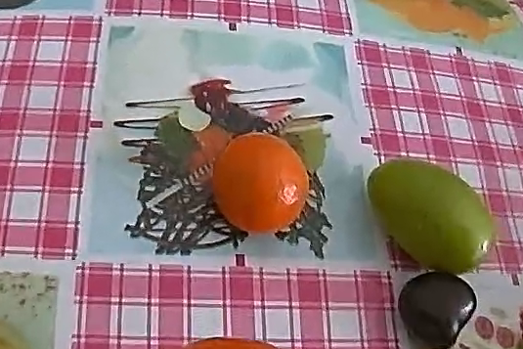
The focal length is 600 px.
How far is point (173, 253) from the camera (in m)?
0.23
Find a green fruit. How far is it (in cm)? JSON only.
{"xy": [427, 208], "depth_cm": 22.1}
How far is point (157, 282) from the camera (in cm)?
22.5
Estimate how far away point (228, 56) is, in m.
0.27
